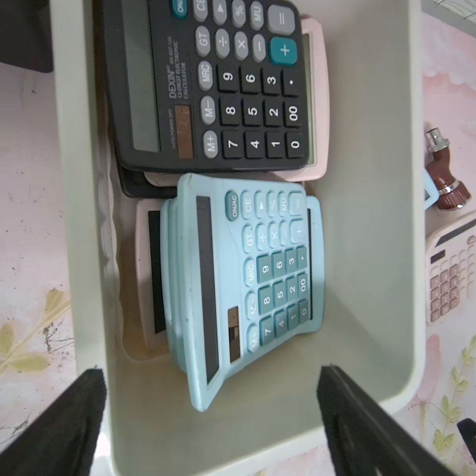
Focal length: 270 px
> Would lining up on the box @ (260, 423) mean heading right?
Yes.
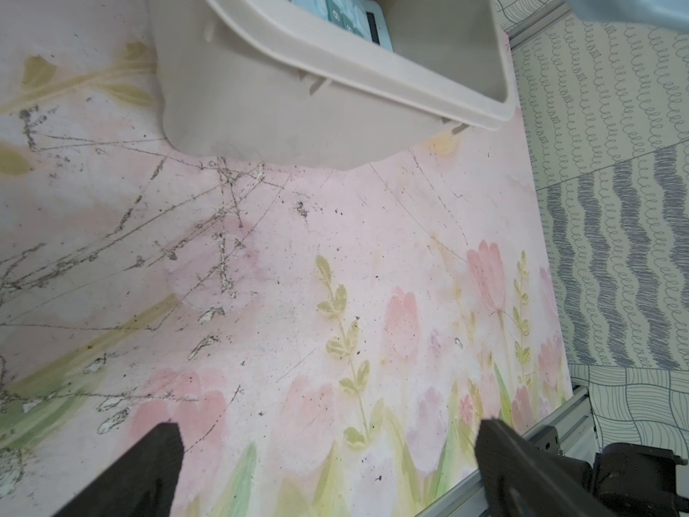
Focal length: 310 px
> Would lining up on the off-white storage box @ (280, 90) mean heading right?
No.
